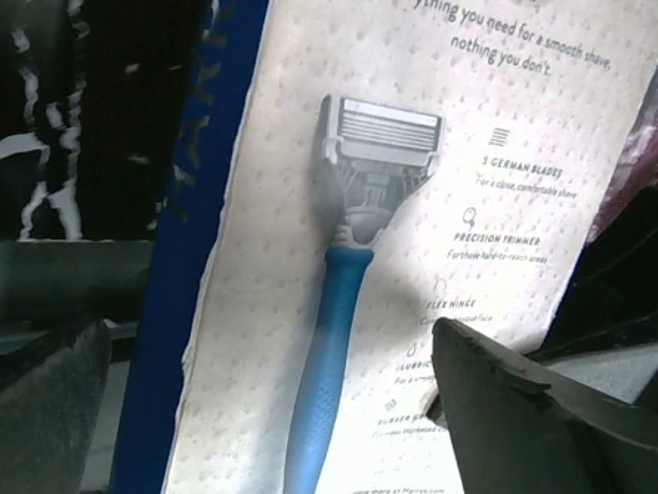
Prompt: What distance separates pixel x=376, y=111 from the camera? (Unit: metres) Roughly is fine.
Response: 0.12

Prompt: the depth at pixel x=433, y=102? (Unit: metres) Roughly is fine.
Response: 0.13

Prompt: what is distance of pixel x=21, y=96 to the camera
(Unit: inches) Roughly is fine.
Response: 5

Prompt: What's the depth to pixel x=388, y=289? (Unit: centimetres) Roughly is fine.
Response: 14

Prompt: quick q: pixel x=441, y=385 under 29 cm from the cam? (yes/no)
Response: Yes.

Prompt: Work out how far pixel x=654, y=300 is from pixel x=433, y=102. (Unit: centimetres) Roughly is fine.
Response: 14

